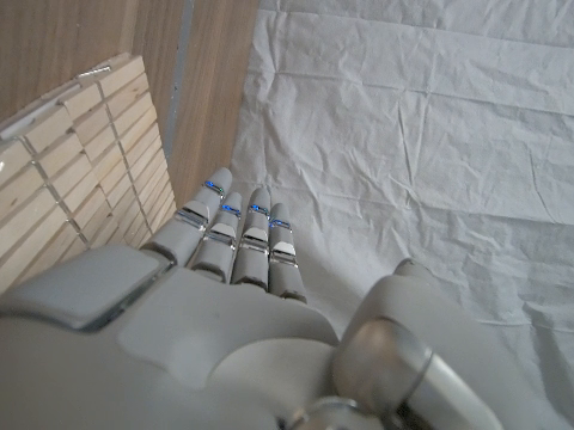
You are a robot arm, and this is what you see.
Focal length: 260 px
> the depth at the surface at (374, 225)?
52.6 cm
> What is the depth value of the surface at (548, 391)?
55.0 cm
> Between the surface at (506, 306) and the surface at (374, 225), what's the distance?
32.2 cm
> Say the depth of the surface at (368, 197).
52.2 cm
